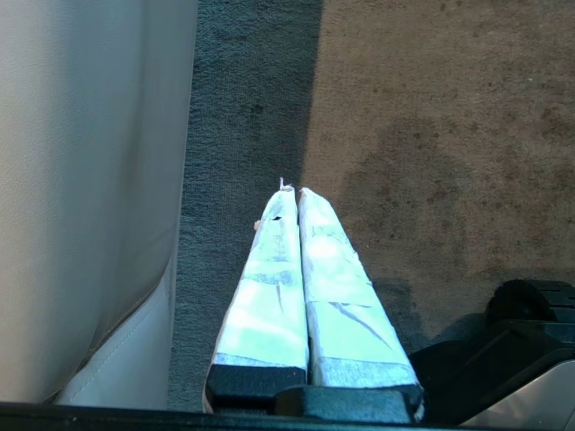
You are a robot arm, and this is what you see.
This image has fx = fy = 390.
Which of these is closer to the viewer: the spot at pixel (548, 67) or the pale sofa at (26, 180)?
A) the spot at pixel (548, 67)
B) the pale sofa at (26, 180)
B) the pale sofa at (26, 180)
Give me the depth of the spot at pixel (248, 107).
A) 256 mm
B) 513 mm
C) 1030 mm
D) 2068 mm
B) 513 mm
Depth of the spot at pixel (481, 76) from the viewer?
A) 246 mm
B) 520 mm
B) 520 mm
